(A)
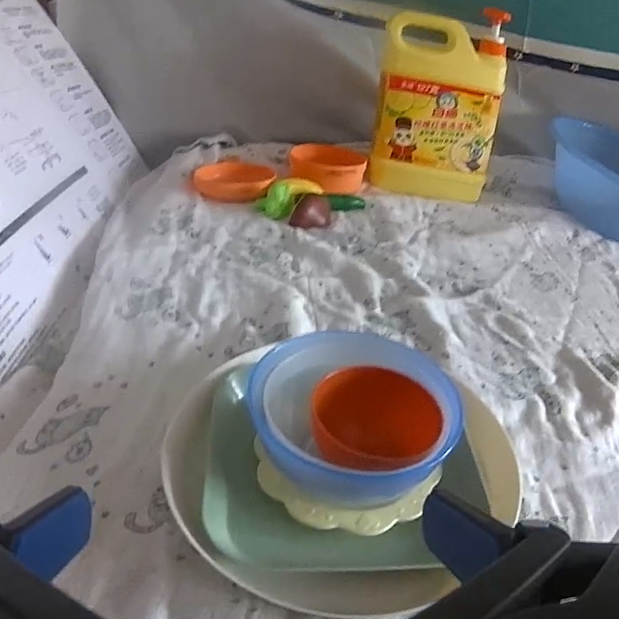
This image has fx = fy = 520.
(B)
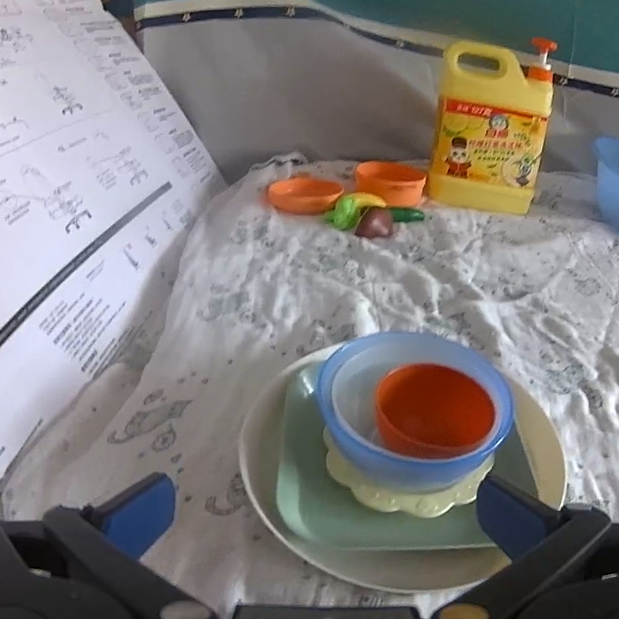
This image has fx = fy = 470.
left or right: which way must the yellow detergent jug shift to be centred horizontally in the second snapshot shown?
left

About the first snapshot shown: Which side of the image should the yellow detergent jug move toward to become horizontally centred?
left

